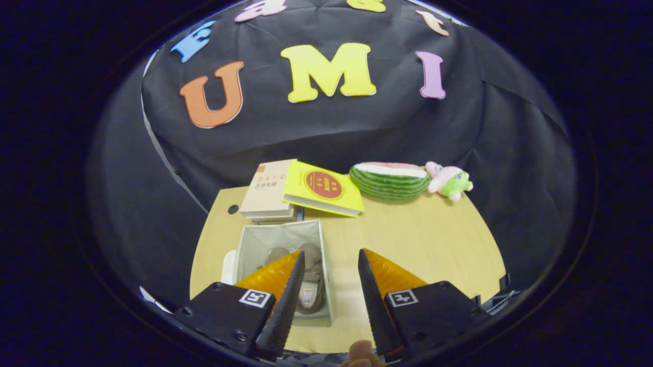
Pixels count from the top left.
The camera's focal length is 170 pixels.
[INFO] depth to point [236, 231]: 55.1 centimetres
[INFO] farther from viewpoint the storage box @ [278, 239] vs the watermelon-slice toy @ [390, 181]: The watermelon-slice toy
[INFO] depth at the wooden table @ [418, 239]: 47.7 centimetres
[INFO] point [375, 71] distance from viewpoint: 49.2 centimetres
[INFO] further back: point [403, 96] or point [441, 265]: Point [403, 96]
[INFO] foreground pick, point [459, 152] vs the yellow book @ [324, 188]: The yellow book @ [324, 188]
